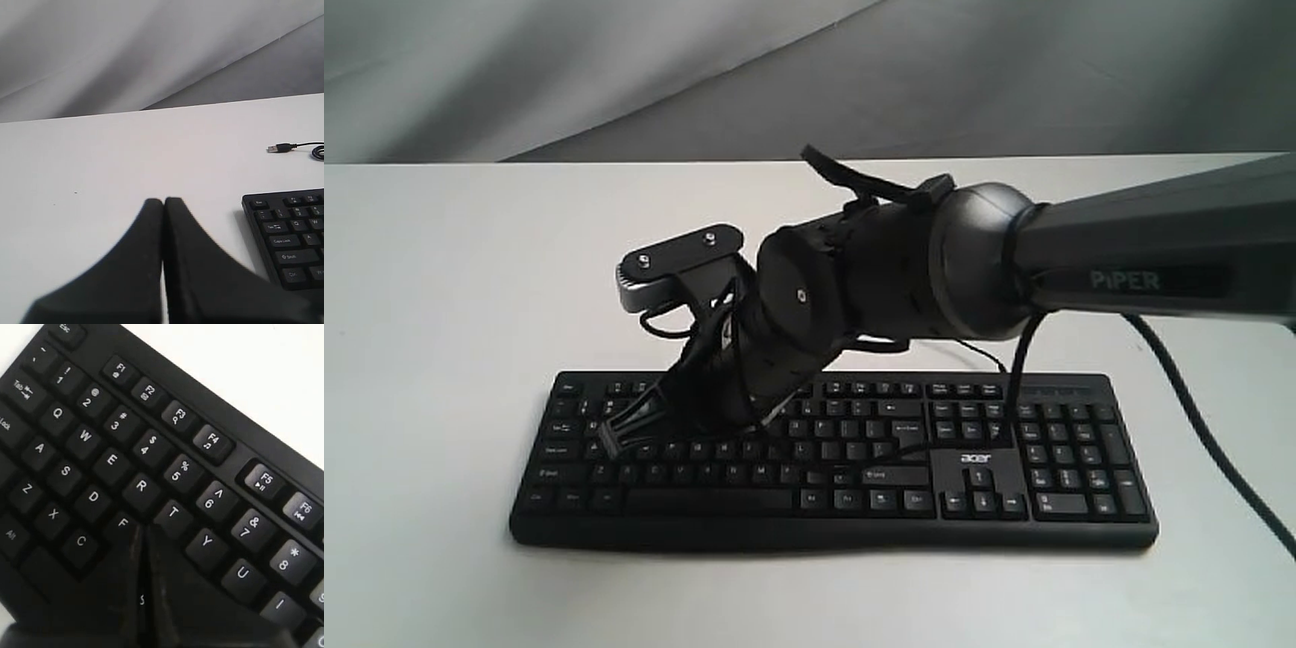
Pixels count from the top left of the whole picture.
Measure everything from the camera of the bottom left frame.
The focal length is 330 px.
Left or right: which way must the jaws travel to line up with the black keyboard at pixel (86,435)?
=> Left, no doubt.
how much further does the gripper need to advance to be level with the black keyboard at pixel (86,435)
=> 6 cm along the approach axis.
